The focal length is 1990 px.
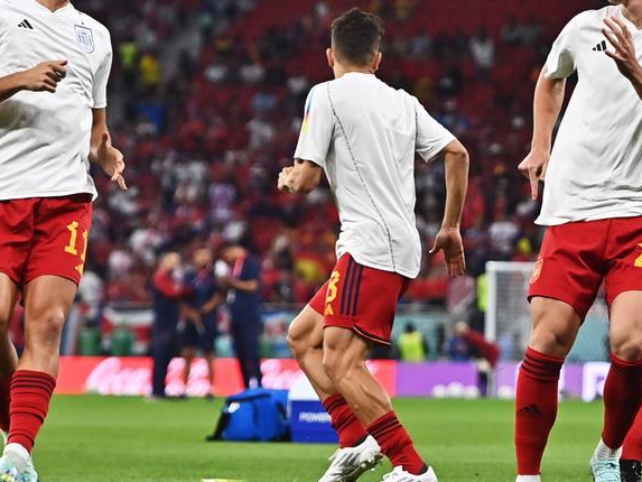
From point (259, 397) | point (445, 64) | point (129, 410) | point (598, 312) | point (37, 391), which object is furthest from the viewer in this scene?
point (445, 64)

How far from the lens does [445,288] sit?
99.8 feet

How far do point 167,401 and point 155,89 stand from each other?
16918 mm

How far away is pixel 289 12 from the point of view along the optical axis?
44.2 metres

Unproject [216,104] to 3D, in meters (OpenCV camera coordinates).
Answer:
(-2.16, -2.83, 41.23)

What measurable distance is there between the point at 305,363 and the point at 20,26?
92.5 inches

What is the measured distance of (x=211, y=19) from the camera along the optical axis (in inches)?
1726

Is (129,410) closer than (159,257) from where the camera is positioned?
Yes

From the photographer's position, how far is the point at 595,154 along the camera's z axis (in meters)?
8.11

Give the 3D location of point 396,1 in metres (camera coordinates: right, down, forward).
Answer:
(1.65, -5.25, 43.58)

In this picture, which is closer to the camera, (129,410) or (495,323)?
(129,410)

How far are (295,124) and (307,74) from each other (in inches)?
87.7

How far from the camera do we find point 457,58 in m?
41.0

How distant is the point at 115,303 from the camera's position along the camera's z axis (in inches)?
1243

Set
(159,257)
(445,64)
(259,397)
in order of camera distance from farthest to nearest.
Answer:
(445,64) → (159,257) → (259,397)

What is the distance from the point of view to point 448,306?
96.9ft

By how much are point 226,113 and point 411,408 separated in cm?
1810

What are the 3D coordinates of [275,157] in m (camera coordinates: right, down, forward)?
(-0.90, -1.63, 38.75)

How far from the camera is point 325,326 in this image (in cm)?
986

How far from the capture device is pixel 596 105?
8.16 meters

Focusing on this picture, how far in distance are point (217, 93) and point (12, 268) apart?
1288 inches

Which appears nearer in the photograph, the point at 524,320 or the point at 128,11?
the point at 524,320

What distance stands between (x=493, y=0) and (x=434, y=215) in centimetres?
959
